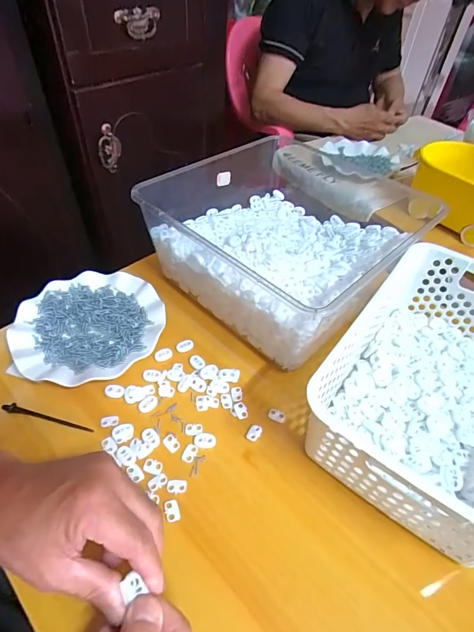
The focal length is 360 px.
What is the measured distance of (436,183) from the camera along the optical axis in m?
0.675

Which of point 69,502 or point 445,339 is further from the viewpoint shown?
point 445,339

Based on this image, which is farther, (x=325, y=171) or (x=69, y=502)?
(x=325, y=171)

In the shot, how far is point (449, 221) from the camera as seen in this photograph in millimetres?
695

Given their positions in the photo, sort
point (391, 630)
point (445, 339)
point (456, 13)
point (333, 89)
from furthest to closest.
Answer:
point (456, 13) > point (333, 89) > point (445, 339) > point (391, 630)

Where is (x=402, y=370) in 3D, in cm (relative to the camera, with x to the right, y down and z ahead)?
(19.2, 6.3, 42.2)

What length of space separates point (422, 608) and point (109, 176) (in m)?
0.792

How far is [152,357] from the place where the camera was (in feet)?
1.479

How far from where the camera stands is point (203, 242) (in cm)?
39.7

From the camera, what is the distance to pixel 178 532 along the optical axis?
12.95 inches

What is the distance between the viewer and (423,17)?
2.067 m

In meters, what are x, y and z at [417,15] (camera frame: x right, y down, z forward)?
(1.034, -1.722, 2.087)

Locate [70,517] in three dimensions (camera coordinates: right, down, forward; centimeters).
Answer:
(-10.2, 12.4, 22.4)

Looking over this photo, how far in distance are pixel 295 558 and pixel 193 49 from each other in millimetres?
853

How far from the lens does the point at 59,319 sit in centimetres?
47.2

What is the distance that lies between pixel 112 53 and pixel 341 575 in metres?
0.807

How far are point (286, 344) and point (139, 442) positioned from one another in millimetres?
187

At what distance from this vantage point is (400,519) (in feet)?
1.056

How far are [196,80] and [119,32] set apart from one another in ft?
0.644

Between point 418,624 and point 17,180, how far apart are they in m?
0.861

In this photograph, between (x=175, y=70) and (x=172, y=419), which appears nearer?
(x=172, y=419)

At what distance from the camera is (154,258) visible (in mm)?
595

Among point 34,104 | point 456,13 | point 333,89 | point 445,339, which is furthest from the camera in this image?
point 456,13
